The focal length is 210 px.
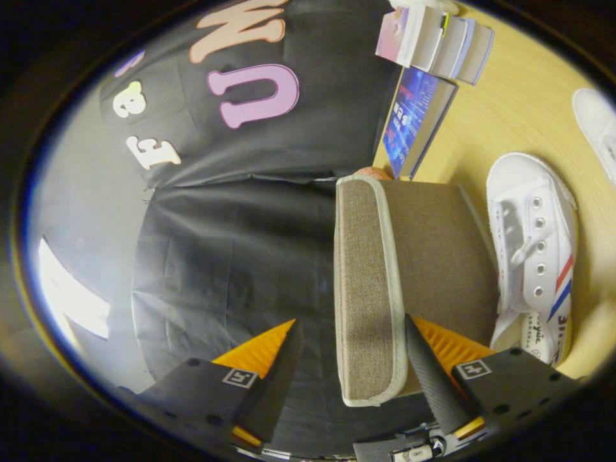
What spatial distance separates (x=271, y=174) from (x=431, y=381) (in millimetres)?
998

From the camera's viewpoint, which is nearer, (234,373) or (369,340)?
(234,373)

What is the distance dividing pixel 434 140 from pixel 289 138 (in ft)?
1.989

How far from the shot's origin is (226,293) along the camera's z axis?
0.782 meters

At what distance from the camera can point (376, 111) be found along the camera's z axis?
1.943 feet

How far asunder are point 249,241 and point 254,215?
0.135 meters

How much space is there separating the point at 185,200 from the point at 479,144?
1244mm

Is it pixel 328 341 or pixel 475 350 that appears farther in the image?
pixel 328 341

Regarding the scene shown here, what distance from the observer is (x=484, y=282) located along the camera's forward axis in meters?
0.142

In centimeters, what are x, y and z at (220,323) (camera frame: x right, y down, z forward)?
(-37.8, 41.4, 73.2)

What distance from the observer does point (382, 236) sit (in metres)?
0.156

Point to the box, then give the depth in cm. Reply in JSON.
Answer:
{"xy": [436, 256], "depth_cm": 16.2}

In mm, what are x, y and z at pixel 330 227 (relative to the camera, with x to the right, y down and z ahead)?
(86, -16, 826)

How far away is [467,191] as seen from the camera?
0.220 m

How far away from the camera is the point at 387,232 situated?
15.7 cm

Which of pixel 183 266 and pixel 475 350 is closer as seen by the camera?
pixel 475 350

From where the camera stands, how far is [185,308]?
0.782 meters

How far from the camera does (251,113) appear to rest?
65.5 centimetres
